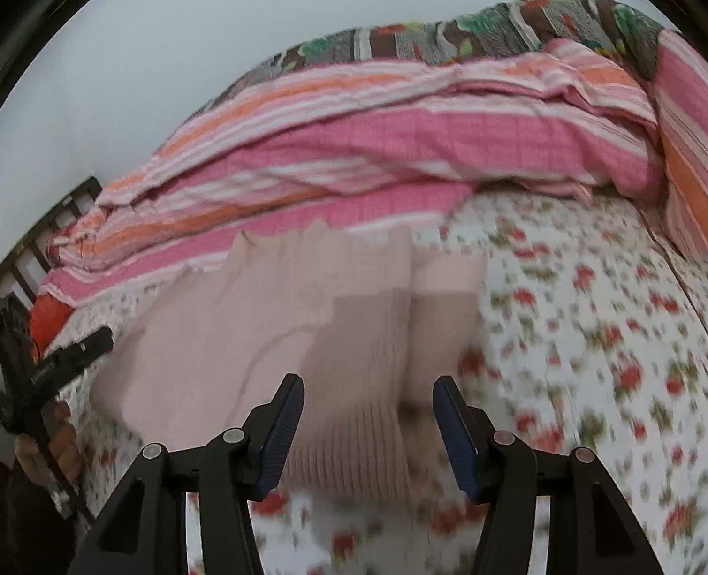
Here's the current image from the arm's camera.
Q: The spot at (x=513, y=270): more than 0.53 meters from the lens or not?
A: Nope
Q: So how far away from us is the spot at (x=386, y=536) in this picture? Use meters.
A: 0.097 meters
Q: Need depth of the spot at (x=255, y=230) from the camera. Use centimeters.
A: 39.8 centimeters
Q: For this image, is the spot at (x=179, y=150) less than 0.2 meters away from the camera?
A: Nope
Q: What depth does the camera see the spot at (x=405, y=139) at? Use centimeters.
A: 29.3 centimeters
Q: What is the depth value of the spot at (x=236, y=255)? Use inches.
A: 13.4 inches
